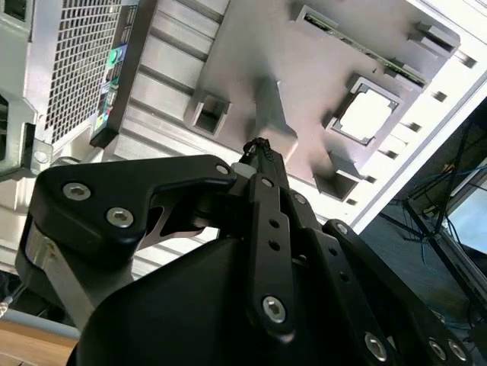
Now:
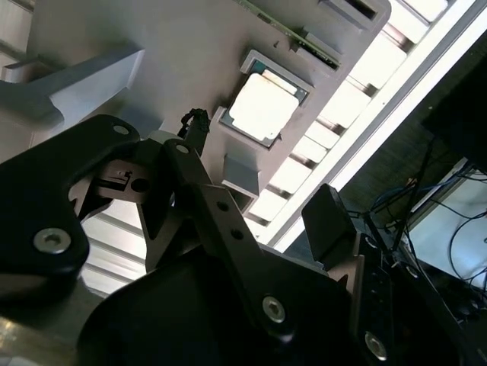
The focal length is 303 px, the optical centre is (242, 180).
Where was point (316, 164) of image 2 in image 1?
[397, 155]
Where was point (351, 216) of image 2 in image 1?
[391, 203]
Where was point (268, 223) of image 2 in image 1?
[355, 202]
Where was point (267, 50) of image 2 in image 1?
[369, 76]
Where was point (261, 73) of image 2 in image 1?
[365, 92]
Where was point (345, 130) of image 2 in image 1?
[420, 127]
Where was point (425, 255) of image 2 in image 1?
[466, 238]
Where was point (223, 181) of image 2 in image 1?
[337, 171]
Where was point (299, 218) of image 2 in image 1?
[381, 198]
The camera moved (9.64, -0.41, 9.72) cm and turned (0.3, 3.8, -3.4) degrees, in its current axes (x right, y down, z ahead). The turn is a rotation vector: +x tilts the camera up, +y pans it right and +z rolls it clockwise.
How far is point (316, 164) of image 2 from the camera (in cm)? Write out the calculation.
In image 1: (397, 155)
Lens distortion: small
With the camera's turn undone = (397, 155) rotated by (-0.3, -3.8, 3.4) degrees = (374, 166)
Parallax in x = 374 - 316 = 58 px
Pixels from centre = 374 - 242 = 132 px
Depth = (focal length * move right - pixels from centre * move ahead) / parallax = (303 * 9.64 - 132 * 9.72) / 58 = (2920.92 - 1283.04) / 58 = 1637.88 / 58 = 28.2 cm
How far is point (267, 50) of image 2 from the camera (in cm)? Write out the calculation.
In image 1: (369, 76)
Lens distortion: small
With the camera's turn undone = (369, 76) rotated by (-0.3, -3.8, 3.4) degrees = (351, 87)
Parallax in x = 351 - 267 = 84 px
Pixels from centre = 351 - 242 = 109 px
Depth = (focal length * move right - pixels from centre * move ahead) / parallax = (303 * 9.64 - 109 * 9.72) / 84 = (2920.92 - 1059.48) / 84 = 1861.44 / 84 = 22.2 cm
